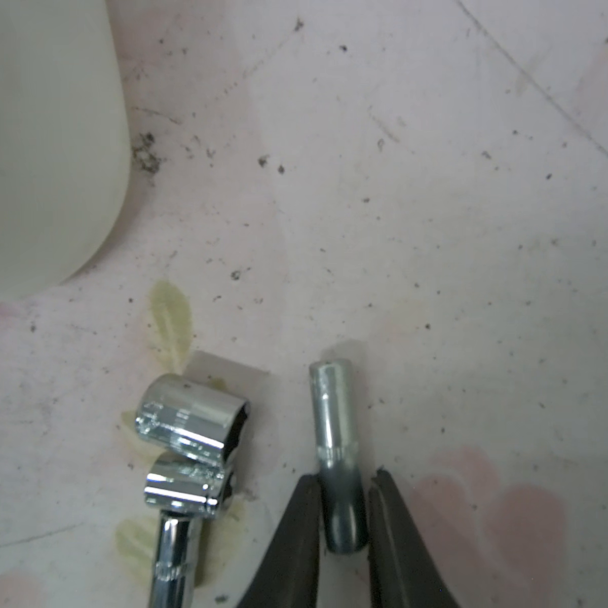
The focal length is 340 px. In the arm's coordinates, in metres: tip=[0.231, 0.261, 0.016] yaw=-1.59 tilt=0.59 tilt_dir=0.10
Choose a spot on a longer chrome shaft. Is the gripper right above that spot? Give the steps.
Longer chrome shaft: at (174, 563)
Spot straight below the gripper: (342, 492)
Offset right in the image: about -0.045 m
Offset up in the image: about -0.016 m
Image right, in the arm's axes = (cos(yaw), sin(yaw)) = (cos(-1.59), sin(-1.59)) = (-0.019, -1.000)
Image up, in the arm's axes = (-sin(yaw), cos(yaw)) = (1.000, -0.019)
Move = offset right * image right + offset up * image up = -0.045 * (-0.019, -1.000) + (-0.016) * (1.000, -0.019) = (-0.015, 0.045) m
Goal = tip + move = (0.231, 0.261) + (-0.015, 0.045) = (0.216, 0.306) m
Length of the move = sqrt((-0.015)^2 + 0.045^2) = 0.047 m
Lined up (within 0.02 m)? 0.047 >= 0.02, so no
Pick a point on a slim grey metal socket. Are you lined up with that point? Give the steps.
Slim grey metal socket: at (335, 416)
Spot straight below the gripper: (342, 492)
Offset right in the image: about -0.001 m
Offset up in the image: about 0.021 m
Image right, in the arm's axes = (cos(yaw), sin(yaw)) = (cos(-1.59), sin(-1.59)) = (-0.019, -1.000)
Image up, in the arm's axes = (-sin(yaw), cos(yaw)) = (1.000, -0.019)
Move = offset right * image right + offset up * image up = -0.001 * (-0.019, -1.000) + 0.021 * (1.000, -0.019) = (0.021, 0.001) m
Goal = tip + move = (0.231, 0.261) + (0.021, 0.001) = (0.252, 0.262) m
Length of the move = sqrt(0.021^2 + 0.001^2) = 0.021 m
Lined up (within 0.02 m)? 0.021 >= 0.02, so no
